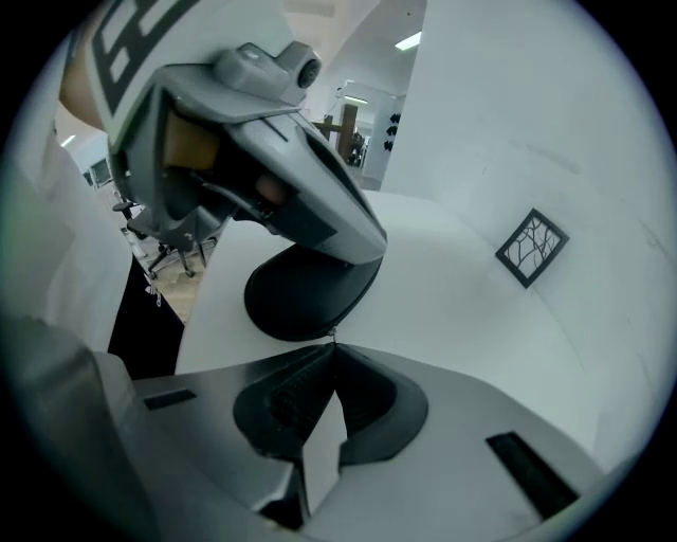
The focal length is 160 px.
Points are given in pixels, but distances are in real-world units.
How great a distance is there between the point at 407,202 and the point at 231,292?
47.7 centimetres

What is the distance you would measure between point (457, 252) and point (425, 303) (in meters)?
0.179

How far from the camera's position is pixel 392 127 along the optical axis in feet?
9.654

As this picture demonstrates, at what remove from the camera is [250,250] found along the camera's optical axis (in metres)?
0.184

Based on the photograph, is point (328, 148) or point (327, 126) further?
point (327, 126)

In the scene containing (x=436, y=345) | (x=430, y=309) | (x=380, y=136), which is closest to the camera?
(x=436, y=345)

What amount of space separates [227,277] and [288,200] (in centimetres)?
12.6

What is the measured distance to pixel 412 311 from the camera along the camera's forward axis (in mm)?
159

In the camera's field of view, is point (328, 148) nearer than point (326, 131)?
Yes

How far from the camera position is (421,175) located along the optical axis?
563 millimetres

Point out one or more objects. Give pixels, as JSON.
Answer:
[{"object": "black oval glasses case", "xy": [308, 296]}]

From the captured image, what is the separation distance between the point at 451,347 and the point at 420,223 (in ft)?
0.914

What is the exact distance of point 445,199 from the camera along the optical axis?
1.549 ft

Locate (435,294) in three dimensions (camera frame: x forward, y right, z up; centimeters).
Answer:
(18.1, 12.3, -3.6)

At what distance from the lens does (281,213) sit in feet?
0.257

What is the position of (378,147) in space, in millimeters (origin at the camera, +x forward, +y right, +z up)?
(3476, 1039, 3047)

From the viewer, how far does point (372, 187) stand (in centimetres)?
338.0

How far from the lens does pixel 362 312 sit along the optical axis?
0.153 metres
